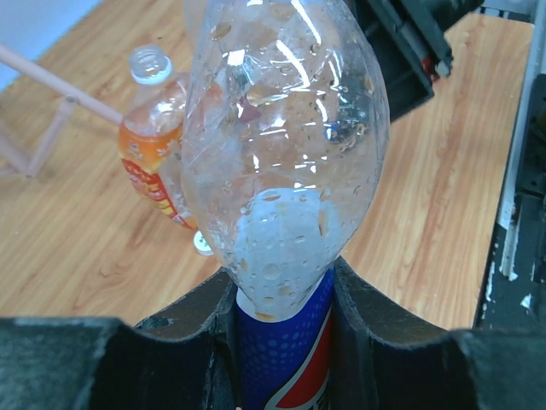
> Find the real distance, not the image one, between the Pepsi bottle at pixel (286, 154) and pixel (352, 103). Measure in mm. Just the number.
19
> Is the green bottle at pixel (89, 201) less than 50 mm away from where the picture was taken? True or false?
not in frame
